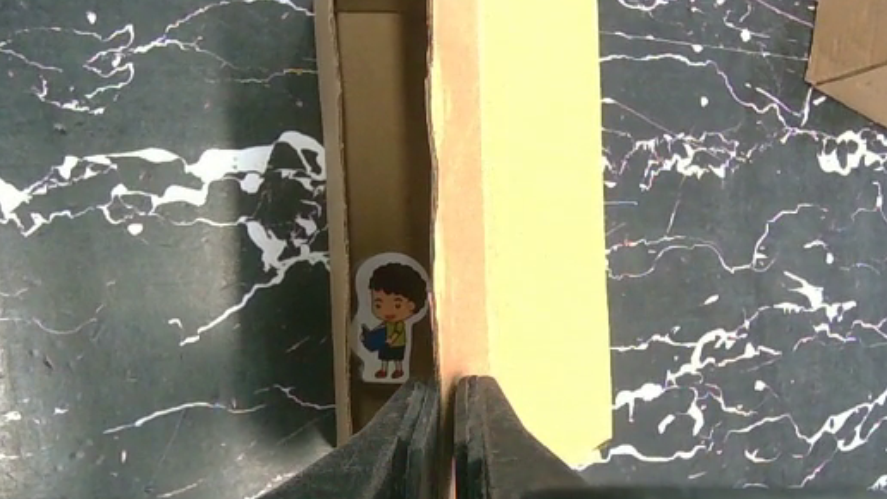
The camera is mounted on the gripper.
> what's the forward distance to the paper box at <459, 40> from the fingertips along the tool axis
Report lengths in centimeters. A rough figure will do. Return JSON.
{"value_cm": 5}
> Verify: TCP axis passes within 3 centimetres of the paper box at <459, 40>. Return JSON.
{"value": false}
